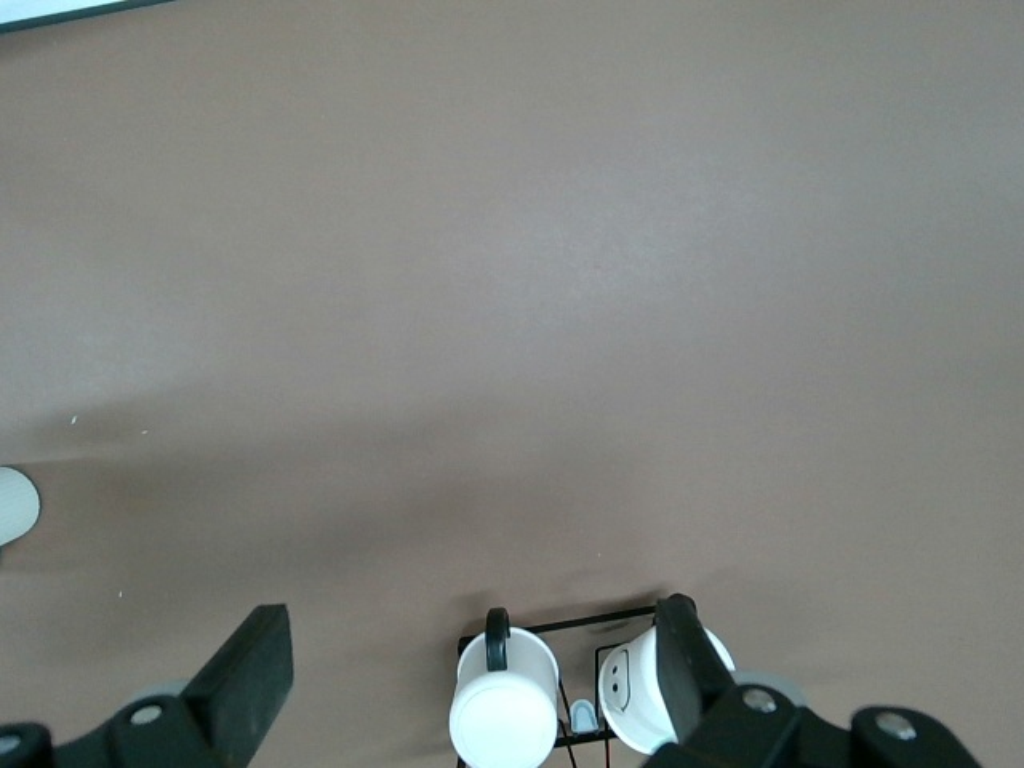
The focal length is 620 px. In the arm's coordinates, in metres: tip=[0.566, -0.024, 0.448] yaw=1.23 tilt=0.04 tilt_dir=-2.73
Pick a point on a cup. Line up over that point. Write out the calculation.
Cup: at (503, 720)
Where the gripper would land: (513, 406)
Offset right in the image ≈ -0.008 m
Offset up in the image ≈ -0.228 m
Image right, in the arm's axes = (cos(yaw), sin(yaw)) = (cos(1.23), sin(1.23)) = (0.334, 0.942)
Image up, in the arm's axes = (-sin(yaw), cos(yaw)) = (-0.942, 0.334)
Move = offset right × image right + offset up × image up = -0.008 × (0.334, 0.942) + (-0.228) × (-0.942, 0.334) = (0.212, -0.084) m
Goal = tip + move = (0.566, -0.024) + (0.212, -0.084) = (0.778, -0.108) m
Distance to move = √(0.212² + (-0.084)²) = 0.228 m
Lined up before moving (within 0.02 m)? 0.228 ≥ 0.02, so no
